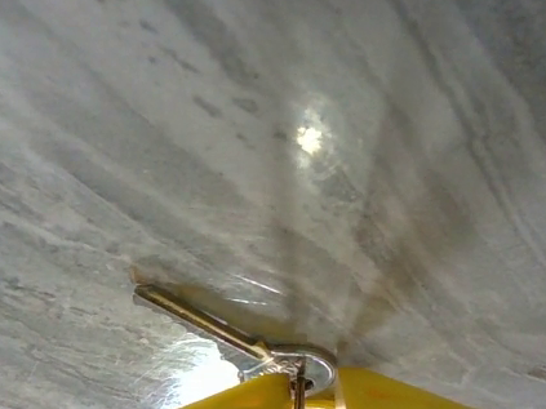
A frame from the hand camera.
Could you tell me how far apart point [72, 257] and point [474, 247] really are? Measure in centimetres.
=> 5.6 cm
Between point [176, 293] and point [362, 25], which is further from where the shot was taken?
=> point [176, 293]
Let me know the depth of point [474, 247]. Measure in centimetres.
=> 6.6 cm
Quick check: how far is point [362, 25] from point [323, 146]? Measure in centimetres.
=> 1.5 cm
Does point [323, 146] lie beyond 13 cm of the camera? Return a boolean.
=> false
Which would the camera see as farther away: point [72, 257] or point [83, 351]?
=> point [83, 351]
